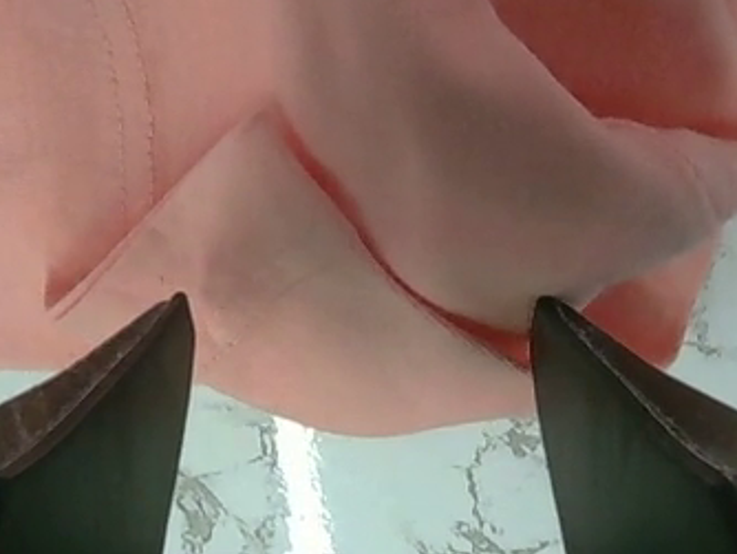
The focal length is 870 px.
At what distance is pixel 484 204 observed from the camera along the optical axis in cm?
12.2

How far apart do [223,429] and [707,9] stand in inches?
5.92

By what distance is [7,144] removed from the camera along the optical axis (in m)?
0.168

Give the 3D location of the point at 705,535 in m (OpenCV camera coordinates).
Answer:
(0.029, 0.022, 0.075)

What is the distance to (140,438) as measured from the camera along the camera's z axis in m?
0.116

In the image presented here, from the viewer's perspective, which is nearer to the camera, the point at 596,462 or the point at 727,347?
the point at 596,462

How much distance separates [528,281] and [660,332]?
0.125ft

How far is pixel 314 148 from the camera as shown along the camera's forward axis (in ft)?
0.423

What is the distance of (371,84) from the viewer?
0.385ft

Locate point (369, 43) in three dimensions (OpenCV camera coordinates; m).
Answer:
(0.000, -0.032, 0.114)

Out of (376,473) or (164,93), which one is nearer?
(164,93)

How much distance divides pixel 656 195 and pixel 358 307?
0.164 ft

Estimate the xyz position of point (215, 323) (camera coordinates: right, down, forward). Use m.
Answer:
(-0.028, 0.008, 0.157)

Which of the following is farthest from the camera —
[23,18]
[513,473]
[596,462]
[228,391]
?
[513,473]

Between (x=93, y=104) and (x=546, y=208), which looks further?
(x=93, y=104)

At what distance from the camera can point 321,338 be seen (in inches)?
5.85

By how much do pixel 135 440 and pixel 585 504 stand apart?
0.060 meters

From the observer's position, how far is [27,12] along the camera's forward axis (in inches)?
5.76

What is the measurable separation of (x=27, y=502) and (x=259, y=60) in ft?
0.256

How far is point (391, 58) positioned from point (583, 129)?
0.092 feet

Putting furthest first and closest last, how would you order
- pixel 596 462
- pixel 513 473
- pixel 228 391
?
pixel 513 473, pixel 228 391, pixel 596 462

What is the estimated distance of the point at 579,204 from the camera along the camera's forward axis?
0.396ft

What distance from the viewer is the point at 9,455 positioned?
3.34 inches
